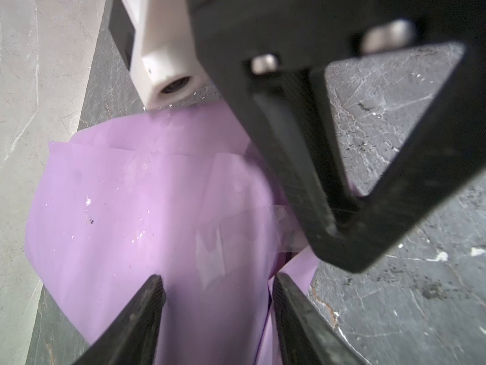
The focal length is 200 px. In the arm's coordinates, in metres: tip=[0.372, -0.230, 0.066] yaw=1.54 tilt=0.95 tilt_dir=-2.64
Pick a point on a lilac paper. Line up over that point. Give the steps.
Lilac paper: at (157, 196)
Where the gripper would land: (217, 291)
Error right in the picture ≈ -0.028 m
Error up in the picture ≈ 0.042 m
Picture right, in the arm's axes = (cos(yaw), sin(yaw)) = (cos(1.54), sin(1.54)) = (0.031, 1.000)
Picture up, in the arm's axes = (-sin(yaw), cos(yaw)) = (-1.000, 0.031)
Move = error right × picture right + error up × picture up = -0.028 × (0.031, 1.000) + 0.042 × (-1.000, 0.031) = (-0.043, -0.027) m
New position = tip + move = (0.372, -0.230) + (-0.043, -0.027) = (0.329, -0.257) m
Distance to move = √((-0.043)² + (-0.027)²) = 0.051 m
Lined up to begin with (within 0.02 m)? 0.051 ≥ 0.02, so no
